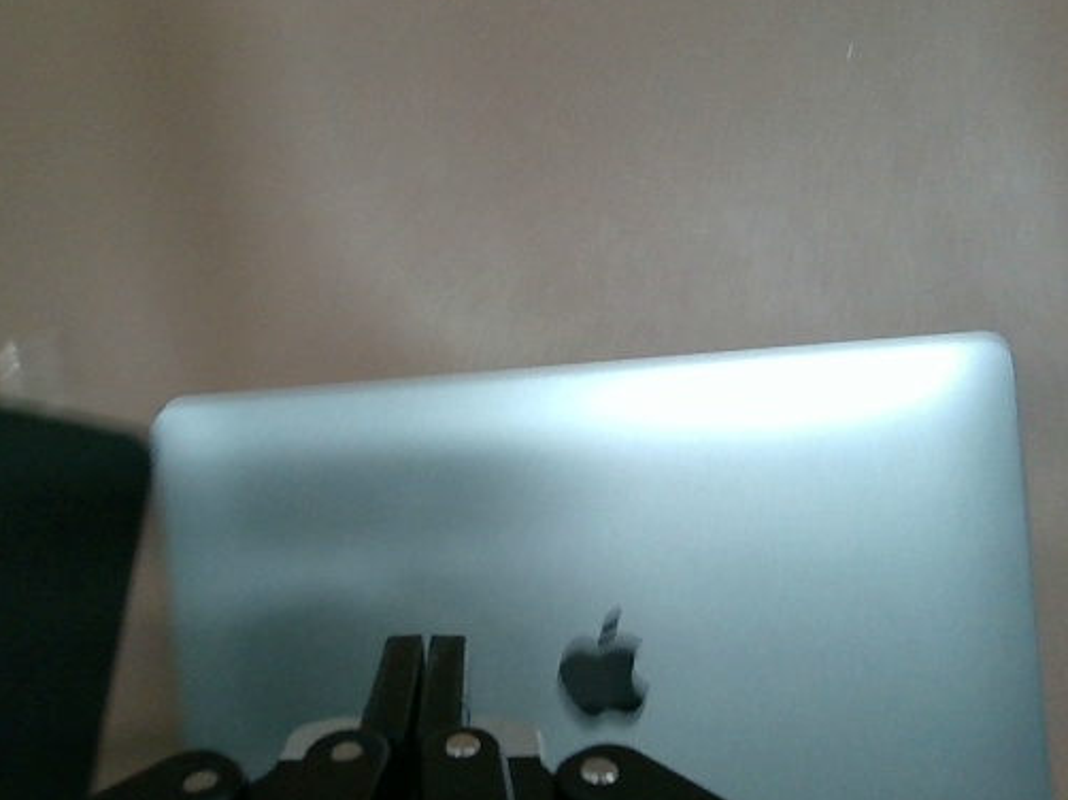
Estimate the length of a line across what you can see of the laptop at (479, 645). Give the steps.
True size ≈ 30.5 cm
Edges: (179, 670), (1033, 601)
Size in the image = √((1033 − 179)² + (670 − 601)²) = 857 px
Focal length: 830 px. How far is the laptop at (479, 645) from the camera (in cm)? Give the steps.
Distance from the camera = focal length × true size ÷ size in the image = 830 × 30.5 ÷ 857 = 29.5 cm
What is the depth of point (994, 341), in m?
0.287
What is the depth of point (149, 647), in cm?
30.6
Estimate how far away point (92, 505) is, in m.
0.306
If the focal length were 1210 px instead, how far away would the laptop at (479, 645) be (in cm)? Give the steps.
Distance from the camera = focal length × true size ÷ size in the image = 1210 × 30.5 ÷ 857 = 43.1 cm
